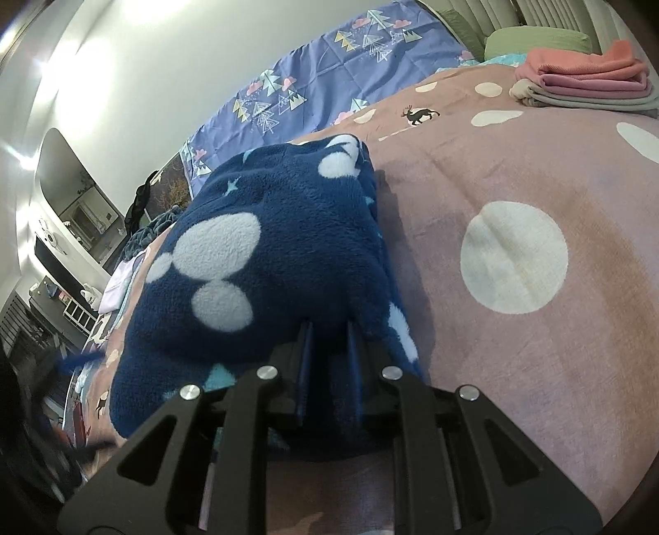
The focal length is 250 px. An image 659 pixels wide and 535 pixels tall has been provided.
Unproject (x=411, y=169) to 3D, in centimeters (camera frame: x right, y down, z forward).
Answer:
(6.6, -7.5, 19.1)

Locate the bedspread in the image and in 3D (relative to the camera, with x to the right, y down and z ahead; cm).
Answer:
[535,362], at (8.5, 4.2, 7.2)

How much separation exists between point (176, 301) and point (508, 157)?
22.2cm

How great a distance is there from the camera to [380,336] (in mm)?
100

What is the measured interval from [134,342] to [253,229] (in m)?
0.094

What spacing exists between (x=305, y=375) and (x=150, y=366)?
0.275 feet

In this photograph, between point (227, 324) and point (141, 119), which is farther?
point (141, 119)

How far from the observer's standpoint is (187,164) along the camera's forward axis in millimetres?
1152

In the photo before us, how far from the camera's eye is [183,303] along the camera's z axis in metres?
0.108

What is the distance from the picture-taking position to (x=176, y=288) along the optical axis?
0.372 feet

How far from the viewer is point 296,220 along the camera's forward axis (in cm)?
12.1

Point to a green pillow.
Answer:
(535,41)

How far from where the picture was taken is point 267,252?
11.5cm

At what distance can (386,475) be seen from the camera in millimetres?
81

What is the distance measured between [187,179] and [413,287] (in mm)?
1395

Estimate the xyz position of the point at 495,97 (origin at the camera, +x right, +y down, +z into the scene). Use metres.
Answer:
(0.345, -0.341, 0.359)

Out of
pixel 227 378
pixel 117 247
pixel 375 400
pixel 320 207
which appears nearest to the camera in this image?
pixel 375 400

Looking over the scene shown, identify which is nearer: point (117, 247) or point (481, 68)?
point (481, 68)

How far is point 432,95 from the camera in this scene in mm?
477

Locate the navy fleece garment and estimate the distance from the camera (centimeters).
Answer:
(268, 263), 11.2 centimeters
